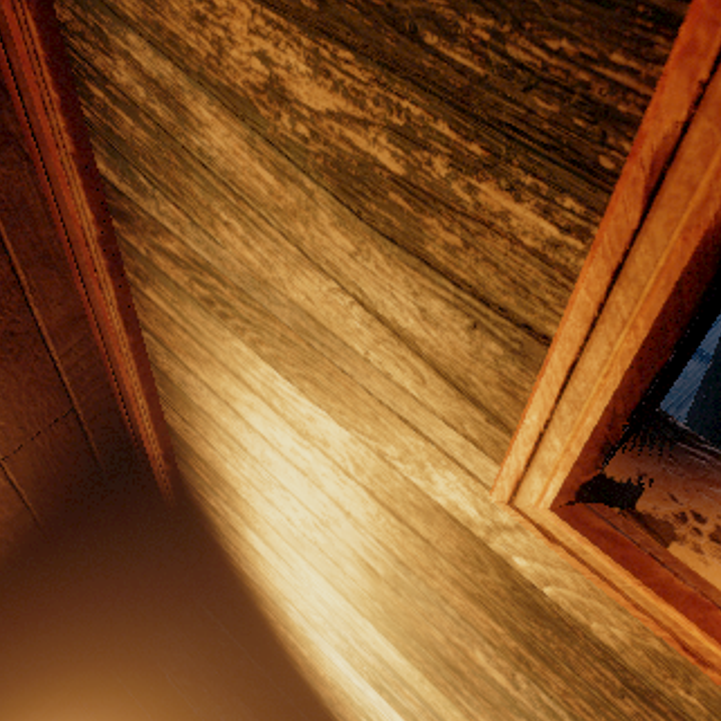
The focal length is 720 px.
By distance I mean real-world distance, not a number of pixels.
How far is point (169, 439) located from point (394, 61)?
7.51 ft

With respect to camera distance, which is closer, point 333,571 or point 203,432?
point 333,571

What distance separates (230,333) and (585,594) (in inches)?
44.3

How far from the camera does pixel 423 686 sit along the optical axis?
2409mm

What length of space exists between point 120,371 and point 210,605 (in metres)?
1.99

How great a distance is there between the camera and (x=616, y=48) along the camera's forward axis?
81cm

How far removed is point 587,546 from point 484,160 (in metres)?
0.64

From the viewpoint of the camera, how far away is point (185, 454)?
118 inches

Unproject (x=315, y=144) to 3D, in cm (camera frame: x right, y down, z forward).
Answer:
(-8, -37, 128)

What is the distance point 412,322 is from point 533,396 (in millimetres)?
340

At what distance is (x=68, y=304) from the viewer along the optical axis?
2.48 m

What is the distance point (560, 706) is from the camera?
5.72 ft

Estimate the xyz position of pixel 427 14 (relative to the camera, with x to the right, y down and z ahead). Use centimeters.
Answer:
(9, -44, 97)

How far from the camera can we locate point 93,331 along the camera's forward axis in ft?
8.62

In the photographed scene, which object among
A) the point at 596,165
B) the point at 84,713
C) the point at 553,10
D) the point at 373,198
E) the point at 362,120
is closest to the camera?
the point at 553,10

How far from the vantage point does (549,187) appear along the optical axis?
97 centimetres

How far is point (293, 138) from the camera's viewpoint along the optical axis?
1.31 metres

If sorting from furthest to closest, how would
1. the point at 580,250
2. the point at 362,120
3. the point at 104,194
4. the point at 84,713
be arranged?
the point at 84,713, the point at 104,194, the point at 362,120, the point at 580,250

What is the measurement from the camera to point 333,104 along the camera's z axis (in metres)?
1.19

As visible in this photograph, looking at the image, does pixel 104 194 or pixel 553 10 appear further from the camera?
pixel 104 194

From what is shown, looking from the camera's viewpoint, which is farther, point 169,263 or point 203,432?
point 203,432

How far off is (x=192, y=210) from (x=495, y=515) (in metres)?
1.00

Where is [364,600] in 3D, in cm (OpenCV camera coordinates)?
(2, 82, 237)
